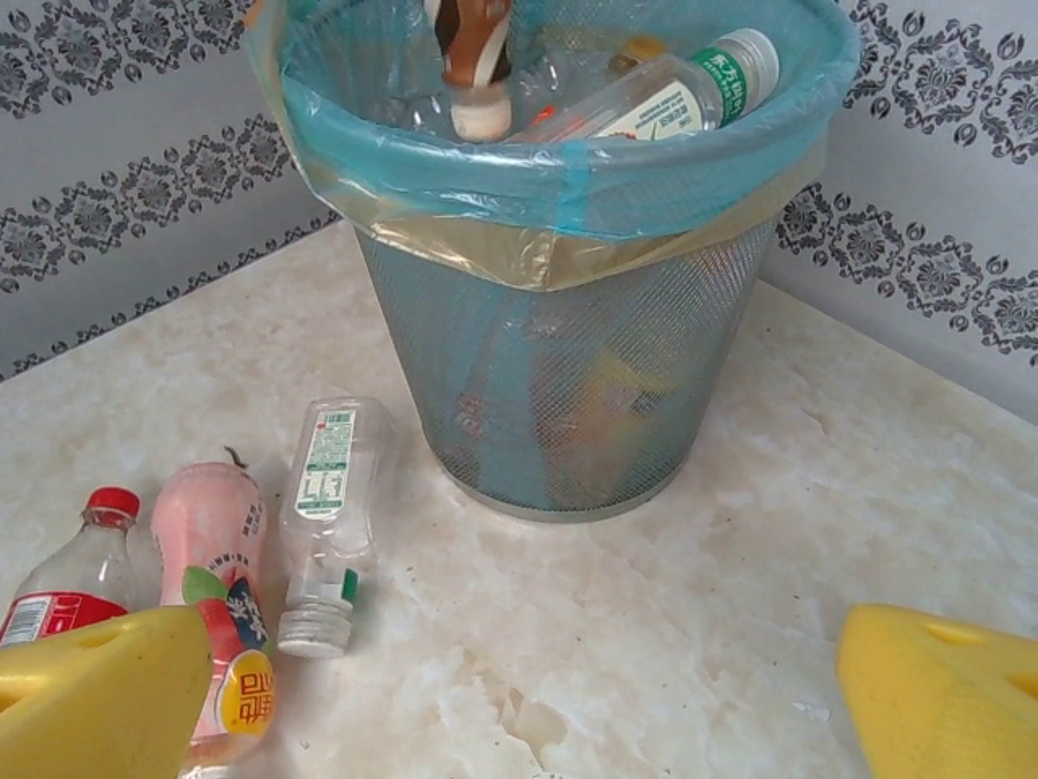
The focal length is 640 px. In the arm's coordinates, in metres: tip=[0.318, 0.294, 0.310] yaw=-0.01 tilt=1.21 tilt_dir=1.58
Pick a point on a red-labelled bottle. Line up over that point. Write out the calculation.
Red-labelled bottle: pixel (85, 585)
Going straight down, the gripper lands: below the image
Offset right in the image ≈ -0.262 m
Offset up in the image ≈ 0.134 m
Image right, in the arm's axes = (cos(yaw), sin(yaw)) = (cos(-0.01), sin(-0.01)) = (1.000, -0.010)
Image up, in the arm's axes = (-sin(yaw), cos(yaw)) = (0.010, 1.000)
Move = offset right * image right + offset up * image up = -0.262 * (1.000, -0.010) + 0.134 * (0.010, 1.000) = (-0.261, 0.137) m
Goal = tip + move = (0.318, 0.294) + (-0.261, 0.137) = (0.057, 0.431) m
Distance to move = sqrt((-0.261)^2 + 0.137^2) = 0.295 m
Lined up before moving (within 0.02 m)? 0.295 >= 0.02, so no
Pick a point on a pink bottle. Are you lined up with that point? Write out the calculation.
Pink bottle: pixel (211, 515)
Going straight down, the gripper lands: below the image
Offset right in the image ≈ -0.195 m
Offset up in the image ≈ 0.172 m
Image right, in the arm's axes = (cos(yaw), sin(yaw)) = (cos(-0.01), sin(-0.01)) = (1.000, -0.010)
Image up, in the arm's axes = (-sin(yaw), cos(yaw)) = (0.010, 1.000)
Move = offset right * image right + offset up * image up = -0.195 * (1.000, -0.010) + 0.172 * (0.010, 1.000) = (-0.193, 0.174) m
Goal = tip + move = (0.318, 0.294) + (-0.193, 0.174) = (0.125, 0.468) m
Distance to move = sqrt((-0.193)^2 + 0.174^2) = 0.260 m
Lined up (within 0.02 m)? 0.260 >= 0.02, so no
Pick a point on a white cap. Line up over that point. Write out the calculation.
White cap: pixel (751, 39)
Going straight down, the gripper lands: below the image
Offset right in the image ≈ 0.121 m
Offset up in the image ≈ 0.326 m
Image right, in the arm's axes = (cos(yaw), sin(yaw)) = (cos(-0.01), sin(-0.01)) = (1.000, -0.010)
Image up, in the arm's axes = (-sin(yaw), cos(yaw)) = (0.010, 1.000)
Move = offset right * image right + offset up * image up = 0.121 * (1.000, -0.010) + 0.326 * (0.010, 1.000) = (0.124, 0.325) m
Goal = tip + move = (0.318, 0.294) + (0.124, 0.325) = (0.442, 0.619) m
Distance to move = sqrt(0.124^2 + 0.325^2) = 0.348 m
Lined up before moving (within 0.02 m)? 0.348 >= 0.02, so no
